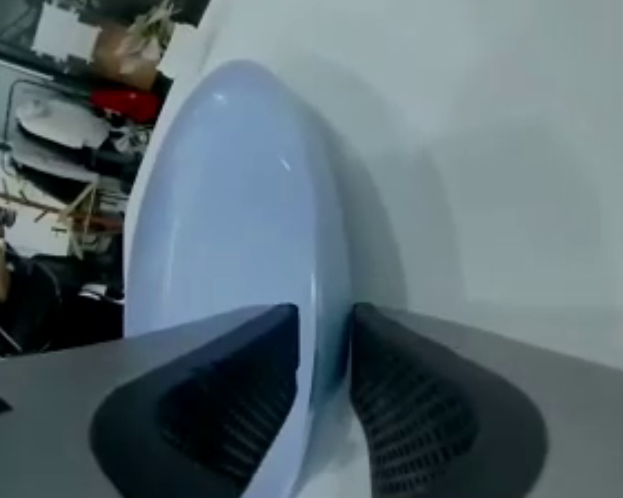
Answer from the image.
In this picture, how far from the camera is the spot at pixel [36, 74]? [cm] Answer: approx. 244.8cm
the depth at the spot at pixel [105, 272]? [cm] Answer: approx. 230.6cm
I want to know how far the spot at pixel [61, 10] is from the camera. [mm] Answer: approx. 2143mm
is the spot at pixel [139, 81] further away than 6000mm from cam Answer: no
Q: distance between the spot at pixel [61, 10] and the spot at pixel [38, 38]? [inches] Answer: approx. 14.6in
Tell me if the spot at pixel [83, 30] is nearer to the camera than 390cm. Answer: yes
